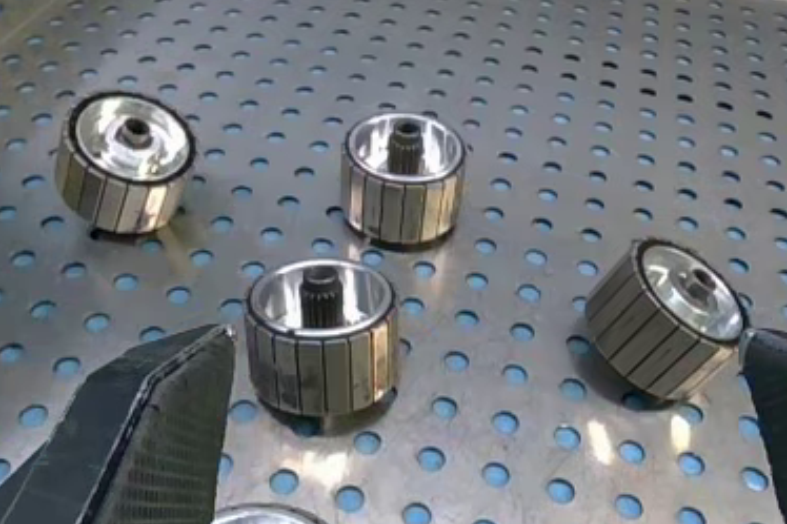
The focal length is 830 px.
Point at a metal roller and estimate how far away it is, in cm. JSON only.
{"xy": [666, 316], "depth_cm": 19.6}
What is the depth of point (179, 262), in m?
0.23
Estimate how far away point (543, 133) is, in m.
0.29
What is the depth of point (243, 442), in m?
0.19
